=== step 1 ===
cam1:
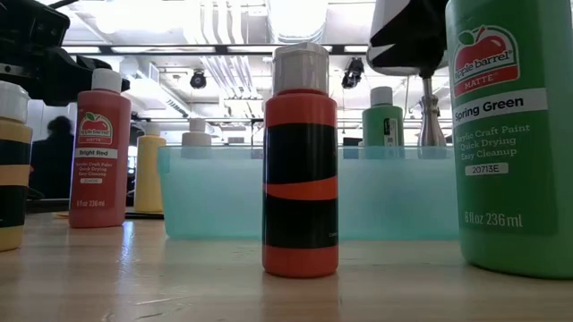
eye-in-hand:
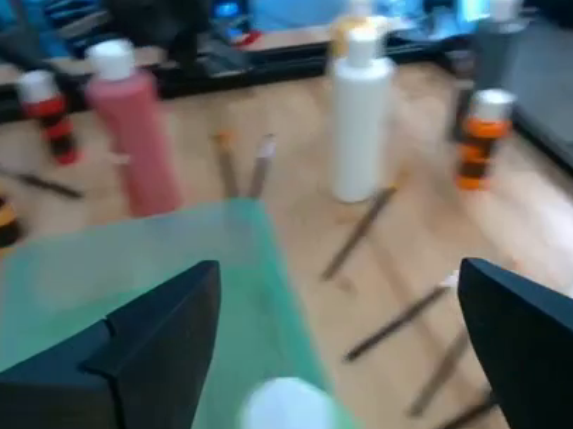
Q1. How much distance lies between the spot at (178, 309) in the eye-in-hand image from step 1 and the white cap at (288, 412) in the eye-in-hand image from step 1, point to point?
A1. 7.8 centimeters

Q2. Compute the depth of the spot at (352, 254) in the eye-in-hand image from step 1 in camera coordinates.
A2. 40.5 centimeters

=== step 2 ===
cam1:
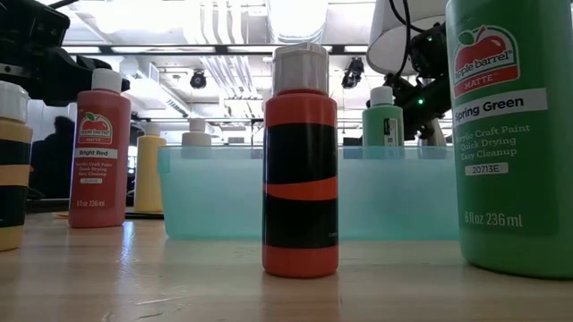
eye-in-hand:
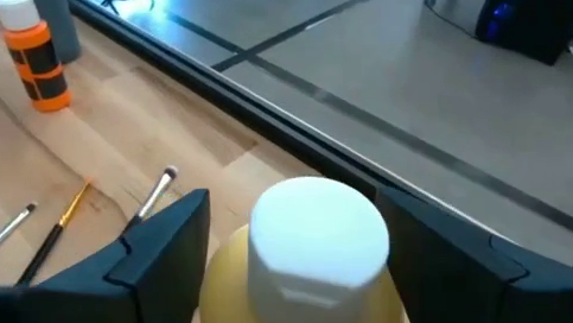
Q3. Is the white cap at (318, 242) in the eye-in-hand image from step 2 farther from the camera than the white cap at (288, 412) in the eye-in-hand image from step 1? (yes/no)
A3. No

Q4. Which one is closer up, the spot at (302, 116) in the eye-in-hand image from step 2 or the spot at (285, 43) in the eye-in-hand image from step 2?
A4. The spot at (302, 116) in the eye-in-hand image from step 2

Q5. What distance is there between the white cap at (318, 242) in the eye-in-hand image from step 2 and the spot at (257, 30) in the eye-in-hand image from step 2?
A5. 231.4 centimeters

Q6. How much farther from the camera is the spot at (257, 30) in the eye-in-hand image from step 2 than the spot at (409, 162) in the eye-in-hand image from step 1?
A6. 173.7 centimeters

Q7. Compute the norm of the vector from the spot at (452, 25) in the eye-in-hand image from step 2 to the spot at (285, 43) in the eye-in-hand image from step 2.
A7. 111.7 centimeters

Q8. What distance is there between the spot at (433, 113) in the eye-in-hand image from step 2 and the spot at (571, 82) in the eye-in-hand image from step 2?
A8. 89.7 centimeters

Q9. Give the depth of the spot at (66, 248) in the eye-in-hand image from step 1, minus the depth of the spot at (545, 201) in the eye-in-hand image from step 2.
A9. -113.1 centimeters

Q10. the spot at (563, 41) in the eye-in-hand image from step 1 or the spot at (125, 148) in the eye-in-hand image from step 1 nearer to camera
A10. The spot at (125, 148) in the eye-in-hand image from step 1

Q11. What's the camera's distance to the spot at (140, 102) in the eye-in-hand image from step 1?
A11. 37.0 centimeters

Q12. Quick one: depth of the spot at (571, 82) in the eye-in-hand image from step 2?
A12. 208.3 centimeters

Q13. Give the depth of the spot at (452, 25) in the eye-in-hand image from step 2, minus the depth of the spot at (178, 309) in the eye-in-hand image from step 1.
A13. 237.6 centimeters

